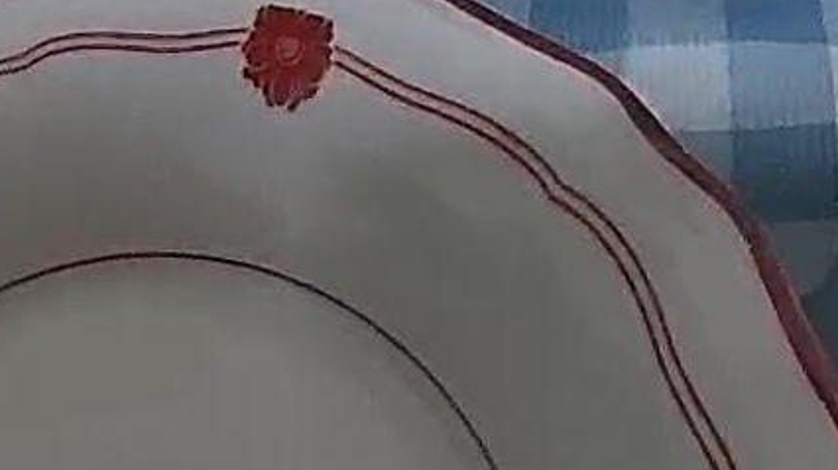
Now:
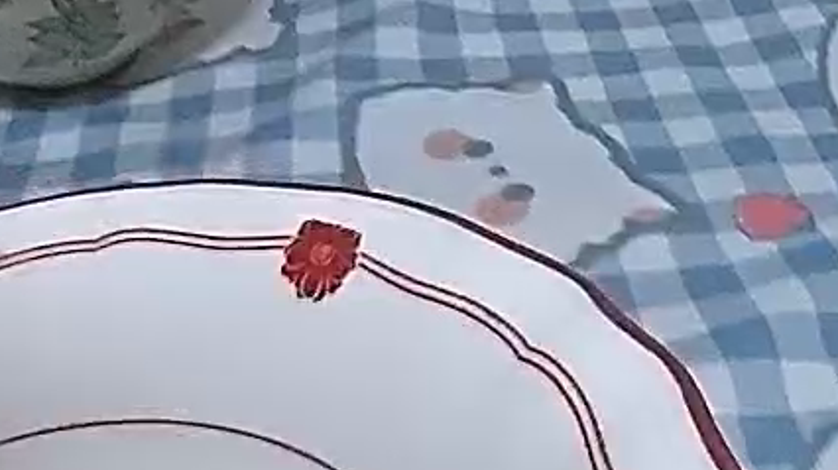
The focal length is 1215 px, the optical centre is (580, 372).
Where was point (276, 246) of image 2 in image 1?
moved
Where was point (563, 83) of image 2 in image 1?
out of view
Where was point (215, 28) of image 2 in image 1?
out of view
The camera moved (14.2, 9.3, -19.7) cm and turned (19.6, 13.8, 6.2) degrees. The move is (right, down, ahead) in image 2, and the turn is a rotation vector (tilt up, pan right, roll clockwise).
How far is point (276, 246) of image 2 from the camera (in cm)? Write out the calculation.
In image 1: it moved, so can't triangulate
Depth by eye ≈ 15.8 cm
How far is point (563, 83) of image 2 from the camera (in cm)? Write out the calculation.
In image 1: out of view, so can't triangulate
Depth by eye ≈ 39.2 cm
